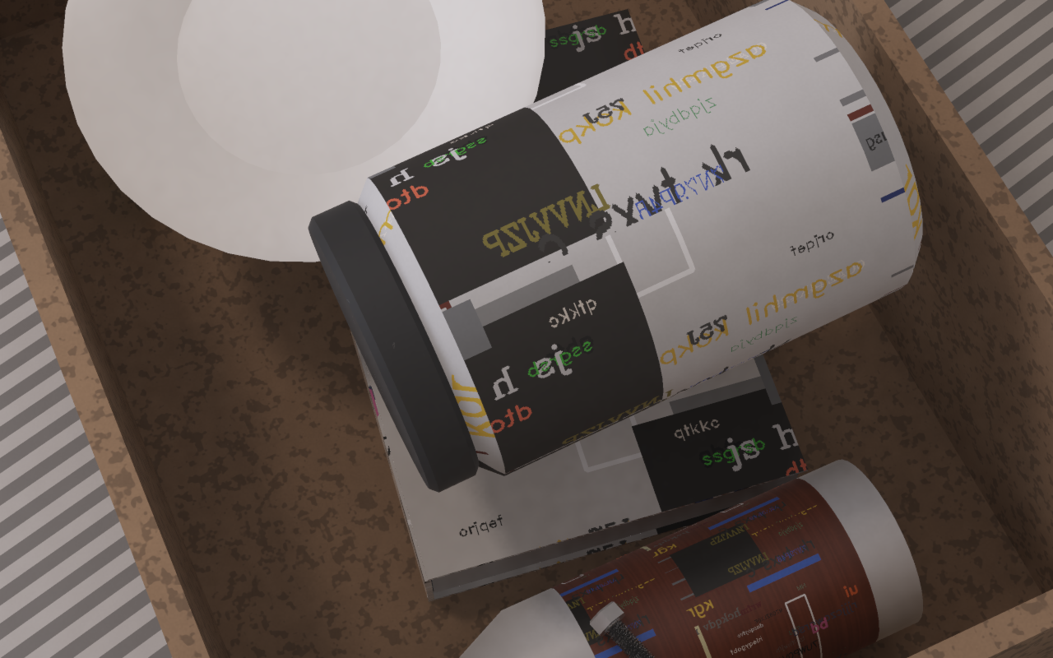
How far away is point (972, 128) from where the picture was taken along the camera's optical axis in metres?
0.67

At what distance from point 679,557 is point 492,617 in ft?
0.25

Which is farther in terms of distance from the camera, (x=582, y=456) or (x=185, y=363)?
(x=185, y=363)

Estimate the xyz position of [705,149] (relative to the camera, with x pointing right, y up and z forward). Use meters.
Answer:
(0.046, 0.046, 0.474)

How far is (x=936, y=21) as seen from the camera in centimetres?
69.0

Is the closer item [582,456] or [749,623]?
[749,623]

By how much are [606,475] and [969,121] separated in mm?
200

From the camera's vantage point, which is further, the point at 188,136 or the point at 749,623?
the point at 188,136

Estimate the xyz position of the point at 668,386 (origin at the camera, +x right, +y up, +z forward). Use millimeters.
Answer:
(38, -15, 495)

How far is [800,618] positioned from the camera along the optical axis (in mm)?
539

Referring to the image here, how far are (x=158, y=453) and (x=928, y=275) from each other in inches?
10.10

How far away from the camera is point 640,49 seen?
65.6 cm

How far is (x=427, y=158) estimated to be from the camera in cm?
49.3

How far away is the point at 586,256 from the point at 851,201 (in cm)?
7.1

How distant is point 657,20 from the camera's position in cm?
68.8

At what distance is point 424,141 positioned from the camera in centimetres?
57.5

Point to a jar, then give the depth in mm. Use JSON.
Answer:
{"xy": [623, 240], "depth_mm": 470}

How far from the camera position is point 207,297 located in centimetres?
64.0
